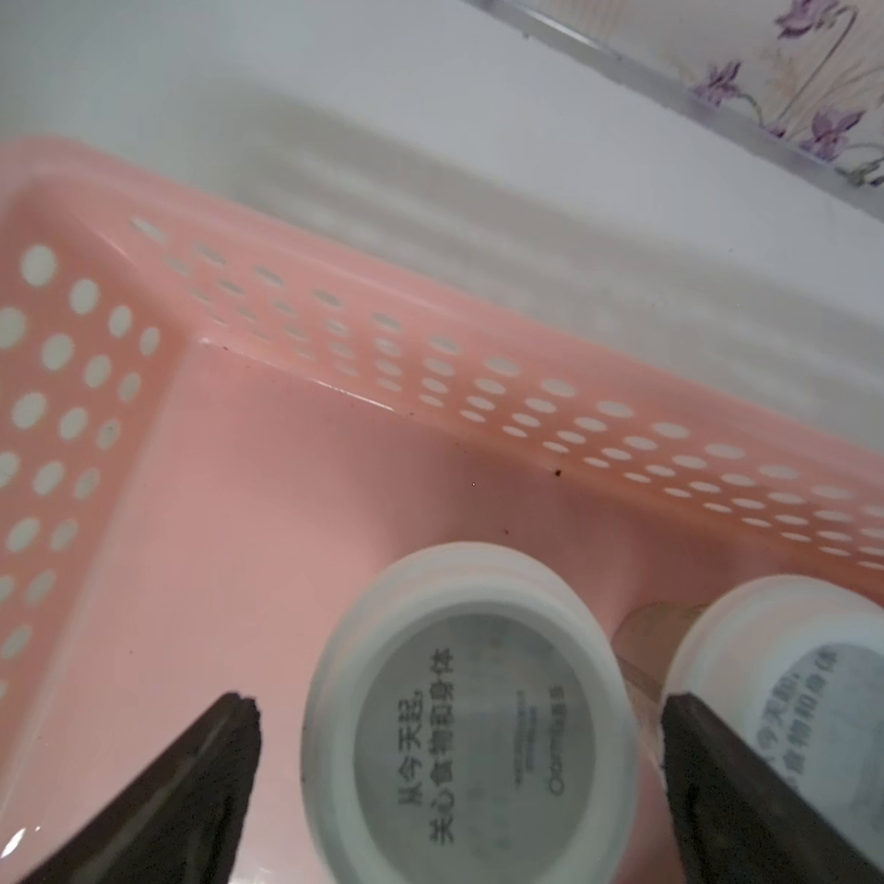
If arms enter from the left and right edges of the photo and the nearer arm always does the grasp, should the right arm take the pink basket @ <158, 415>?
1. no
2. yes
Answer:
1
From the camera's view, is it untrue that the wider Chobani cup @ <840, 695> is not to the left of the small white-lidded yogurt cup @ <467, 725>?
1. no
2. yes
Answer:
1
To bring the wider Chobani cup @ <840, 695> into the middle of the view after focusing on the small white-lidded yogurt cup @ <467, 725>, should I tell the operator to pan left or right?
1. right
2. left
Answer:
1
